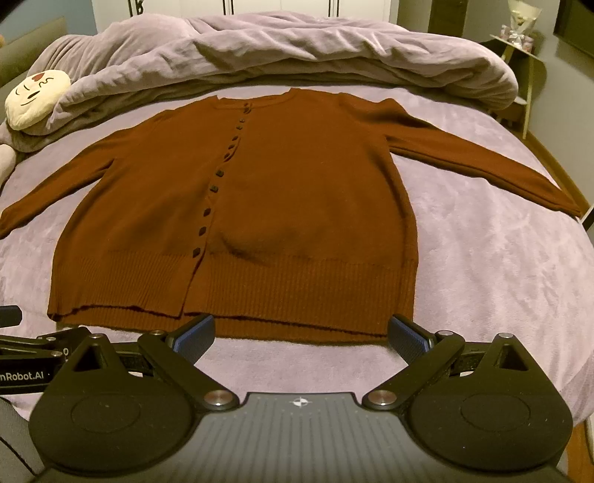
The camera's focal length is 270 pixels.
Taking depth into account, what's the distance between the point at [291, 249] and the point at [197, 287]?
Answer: 10.0 cm.
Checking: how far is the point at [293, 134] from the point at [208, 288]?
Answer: 29.5 cm.
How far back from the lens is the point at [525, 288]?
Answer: 23.9 cm.
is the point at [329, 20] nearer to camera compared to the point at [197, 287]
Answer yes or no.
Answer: No.
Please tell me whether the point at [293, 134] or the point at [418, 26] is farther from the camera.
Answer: The point at [418, 26].
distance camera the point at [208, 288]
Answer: 25.2 cm.
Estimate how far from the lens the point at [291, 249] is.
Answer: 27.5 cm.
